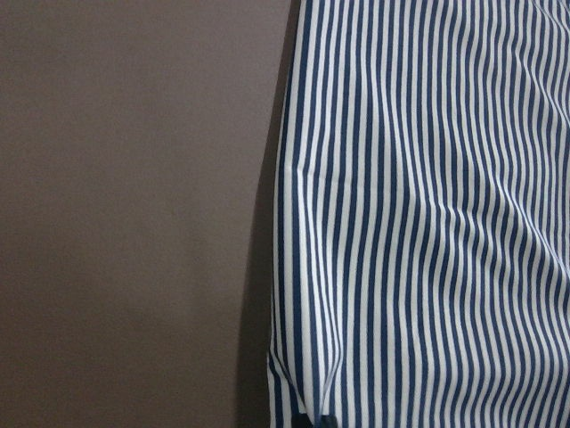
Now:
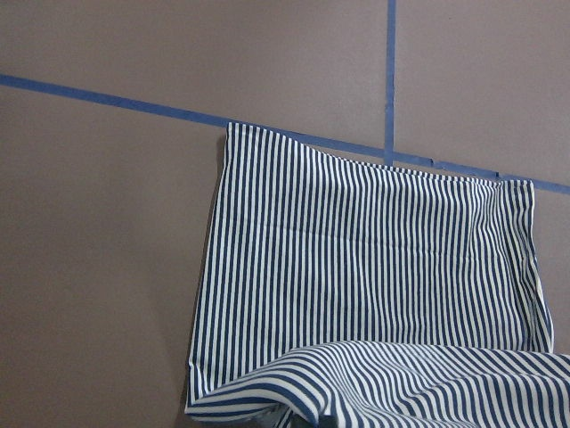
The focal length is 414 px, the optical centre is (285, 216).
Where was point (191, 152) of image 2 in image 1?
out of view
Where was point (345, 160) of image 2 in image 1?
out of view
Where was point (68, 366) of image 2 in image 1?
out of view
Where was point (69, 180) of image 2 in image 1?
out of view
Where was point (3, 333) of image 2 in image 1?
out of view
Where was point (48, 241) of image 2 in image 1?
out of view
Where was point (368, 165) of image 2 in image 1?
out of view
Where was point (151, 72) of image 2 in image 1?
out of view
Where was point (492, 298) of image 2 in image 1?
out of view
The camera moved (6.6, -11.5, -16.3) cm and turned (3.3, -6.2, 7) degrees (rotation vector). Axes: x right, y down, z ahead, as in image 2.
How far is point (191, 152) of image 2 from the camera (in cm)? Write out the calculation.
In image 1: out of view, so can't triangulate
Depth by eye ≈ 38.2 cm
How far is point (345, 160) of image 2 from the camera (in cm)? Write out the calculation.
In image 1: out of view, so can't triangulate
Depth by eye ≈ 40.8 cm
